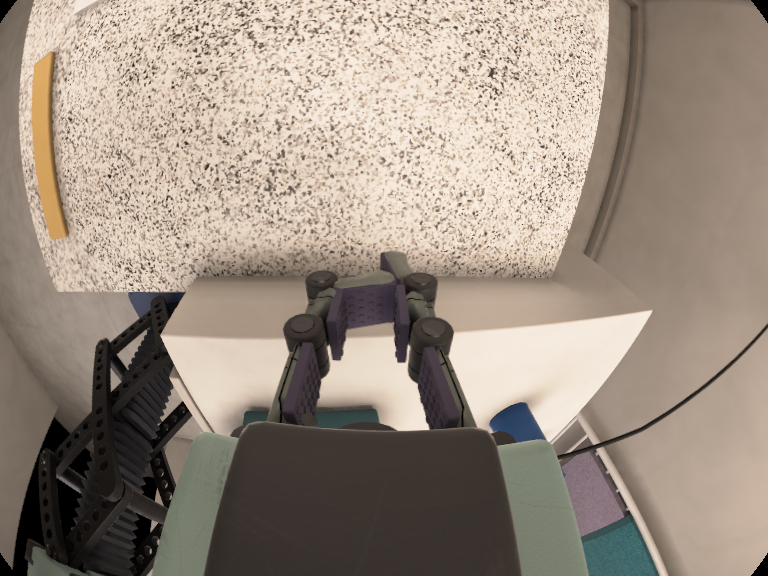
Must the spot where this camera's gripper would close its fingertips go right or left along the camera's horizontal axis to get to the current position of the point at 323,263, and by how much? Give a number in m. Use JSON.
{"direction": "left", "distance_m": 0.056}

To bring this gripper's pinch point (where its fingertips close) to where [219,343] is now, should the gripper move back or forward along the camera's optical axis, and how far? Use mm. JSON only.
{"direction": "forward", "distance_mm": 45}

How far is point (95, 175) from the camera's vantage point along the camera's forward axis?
15.7 cm

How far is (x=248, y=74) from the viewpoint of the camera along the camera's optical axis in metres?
0.159

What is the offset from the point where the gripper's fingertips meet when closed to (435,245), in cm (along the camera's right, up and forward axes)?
(5.4, 4.1, 13.7)

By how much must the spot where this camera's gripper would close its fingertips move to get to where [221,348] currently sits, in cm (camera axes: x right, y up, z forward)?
(-12.2, -4.8, 4.8)

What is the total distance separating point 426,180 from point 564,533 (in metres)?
0.252

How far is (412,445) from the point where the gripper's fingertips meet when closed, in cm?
11.4

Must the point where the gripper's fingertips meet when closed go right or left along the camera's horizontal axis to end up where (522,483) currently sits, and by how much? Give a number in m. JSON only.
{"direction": "right", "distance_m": 0.028}

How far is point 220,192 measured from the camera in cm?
20.8

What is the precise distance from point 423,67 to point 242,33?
15.2 centimetres

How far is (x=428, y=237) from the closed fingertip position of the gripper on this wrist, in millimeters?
147

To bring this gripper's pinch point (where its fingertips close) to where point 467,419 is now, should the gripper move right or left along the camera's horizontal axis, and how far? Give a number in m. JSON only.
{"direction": "right", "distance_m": 0.026}

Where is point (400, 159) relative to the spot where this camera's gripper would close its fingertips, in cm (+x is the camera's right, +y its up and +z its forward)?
(1.7, 10.9, 8.4)

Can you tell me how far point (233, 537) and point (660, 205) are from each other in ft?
5.297

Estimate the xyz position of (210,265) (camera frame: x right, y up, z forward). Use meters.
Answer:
(-0.172, 0.022, 0.242)

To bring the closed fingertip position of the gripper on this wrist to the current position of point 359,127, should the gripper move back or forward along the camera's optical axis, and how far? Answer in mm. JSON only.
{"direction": "forward", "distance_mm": 63}

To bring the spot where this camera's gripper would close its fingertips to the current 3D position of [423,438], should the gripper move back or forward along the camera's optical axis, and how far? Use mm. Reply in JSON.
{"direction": "back", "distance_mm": 112}

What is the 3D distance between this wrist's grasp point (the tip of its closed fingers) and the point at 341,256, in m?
0.134

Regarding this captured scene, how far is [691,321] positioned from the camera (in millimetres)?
691
